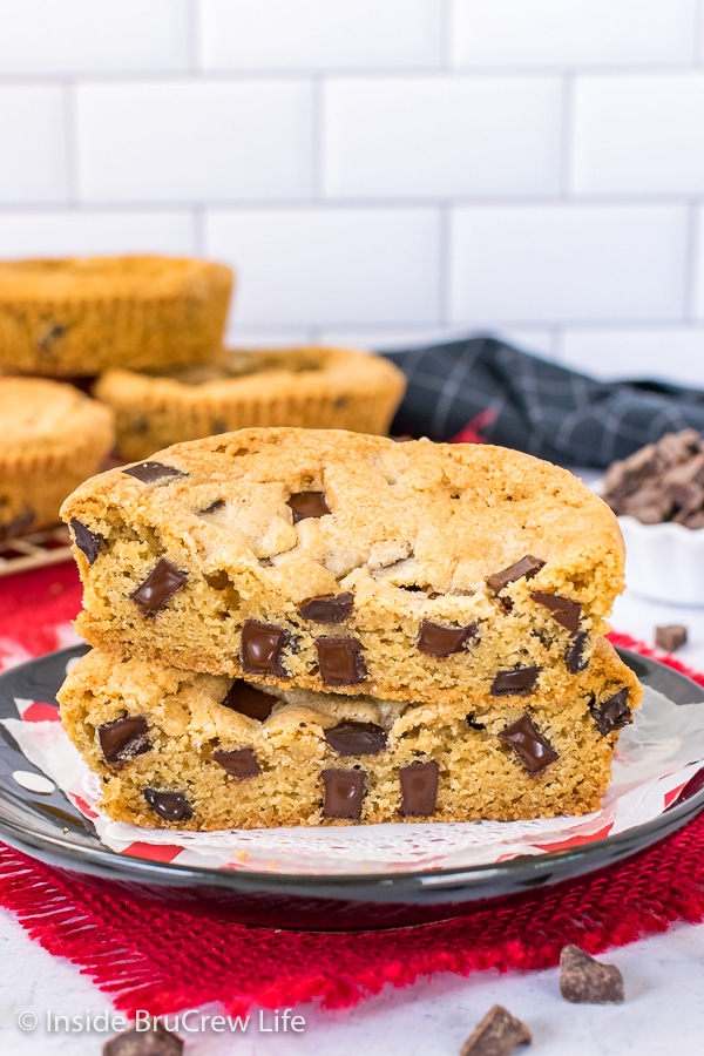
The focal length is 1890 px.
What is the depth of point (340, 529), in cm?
37.3
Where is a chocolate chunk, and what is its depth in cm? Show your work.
Position in the image: (528, 744)
Endpoints: (509, 723), (548, 765)
Span in the image = √((548 − 509)² + (765 − 723)²) = 57 px
Physical span ≈ 1.1 cm
Distance = focal length × physical span / span in the image = 1890 × 1.1 / 57 = 36.5 cm
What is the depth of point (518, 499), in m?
0.39
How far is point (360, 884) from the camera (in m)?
0.31
